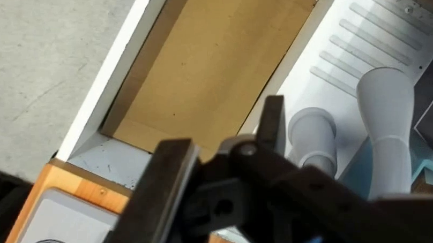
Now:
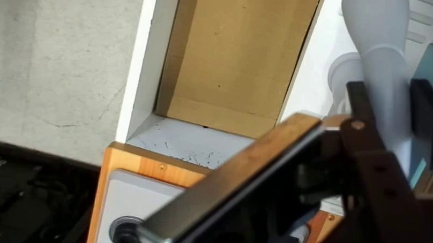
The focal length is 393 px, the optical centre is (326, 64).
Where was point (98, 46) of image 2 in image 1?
[33, 42]
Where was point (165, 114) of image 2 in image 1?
[111, 135]
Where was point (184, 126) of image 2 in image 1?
[129, 149]
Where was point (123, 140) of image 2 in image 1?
[65, 158]
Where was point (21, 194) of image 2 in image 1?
out of view
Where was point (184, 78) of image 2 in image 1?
[140, 102]
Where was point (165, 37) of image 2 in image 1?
[131, 59]
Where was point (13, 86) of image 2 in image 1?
out of view
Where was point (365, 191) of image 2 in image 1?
on the gripper
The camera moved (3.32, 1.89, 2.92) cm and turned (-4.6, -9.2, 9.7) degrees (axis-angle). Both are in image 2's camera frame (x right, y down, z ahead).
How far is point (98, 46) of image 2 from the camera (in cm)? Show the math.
In image 1: (33, 42)
Lens distortion: small
With the camera's turn undone = (33, 42) rotated by (4.6, 9.2, -9.7) degrees = (118, 54)
Parallax in x = 118 - 98 = 20 px
Pixels from centre = 118 - 326 = -208 px
Depth = (focal length * move right - pixels from centre * move ahead) / parallax = (393 * 3.32 - (-208) * 2.92) / 20 = (1304.76 - (-607.36)) / 20 = 1912.12 / 20 = 95.6 cm
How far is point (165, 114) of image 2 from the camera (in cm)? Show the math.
In image 1: (111, 135)
Lens distortion: small
With the camera's turn undone = (111, 135) rotated by (4.6, 9.2, -9.7) degrees = (200, 126)
Parallax in x = 200 - 165 = 35 px
Pixels from centre = 200 - 326 = -126 px
Depth = (focal length * move right - pixels from centre * move ahead) / parallax = (393 * 3.32 - (-126) * 2.92) / 35 = (1304.76 - (-367.92)) / 35 = 1672.68 / 35 = 47.8 cm
